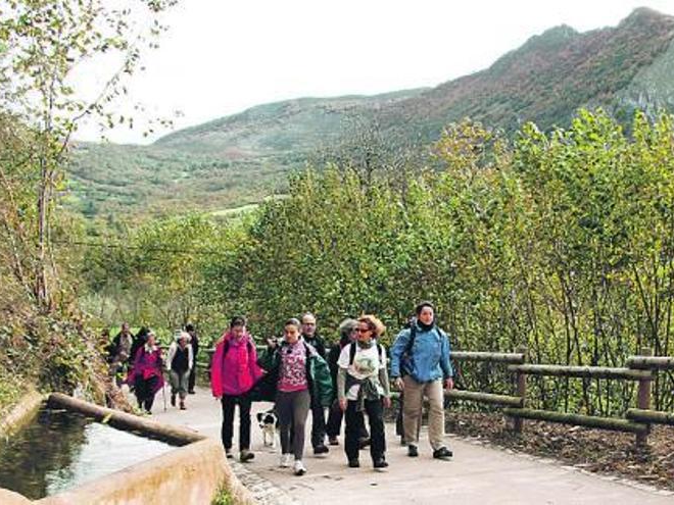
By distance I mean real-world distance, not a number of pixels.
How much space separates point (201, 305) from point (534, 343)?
103 ft

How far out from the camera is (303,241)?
1122 inches

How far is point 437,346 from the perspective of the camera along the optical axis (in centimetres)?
1151

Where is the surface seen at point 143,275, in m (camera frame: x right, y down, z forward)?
(-10.94, 1.33, 54.91)

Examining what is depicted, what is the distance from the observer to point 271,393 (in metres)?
11.6

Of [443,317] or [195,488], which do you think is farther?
[443,317]

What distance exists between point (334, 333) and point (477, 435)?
8868 millimetres

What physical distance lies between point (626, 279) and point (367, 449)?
4.13m

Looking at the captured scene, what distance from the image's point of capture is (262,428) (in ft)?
43.7

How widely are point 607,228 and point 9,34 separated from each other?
9049 millimetres

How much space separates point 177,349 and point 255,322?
10987 mm

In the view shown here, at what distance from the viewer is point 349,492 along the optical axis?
965cm

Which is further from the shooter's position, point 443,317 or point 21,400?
point 443,317

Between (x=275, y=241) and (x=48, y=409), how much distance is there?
19674mm

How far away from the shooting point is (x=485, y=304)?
16138 millimetres

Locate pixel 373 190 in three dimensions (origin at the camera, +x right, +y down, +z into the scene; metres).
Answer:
(0.96, -1.65, 25.80)

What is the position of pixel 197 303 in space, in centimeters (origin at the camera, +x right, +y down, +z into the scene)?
(-714, 262, 4978)

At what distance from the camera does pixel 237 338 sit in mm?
11744

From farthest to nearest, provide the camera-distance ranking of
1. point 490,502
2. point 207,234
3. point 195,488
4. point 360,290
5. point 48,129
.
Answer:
point 207,234, point 360,290, point 48,129, point 490,502, point 195,488

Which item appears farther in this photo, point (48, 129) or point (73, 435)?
point (48, 129)

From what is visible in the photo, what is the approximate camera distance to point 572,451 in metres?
11.3

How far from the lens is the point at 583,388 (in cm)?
1312

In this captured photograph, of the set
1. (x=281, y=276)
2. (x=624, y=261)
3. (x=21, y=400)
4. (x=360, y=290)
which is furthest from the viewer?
(x=281, y=276)
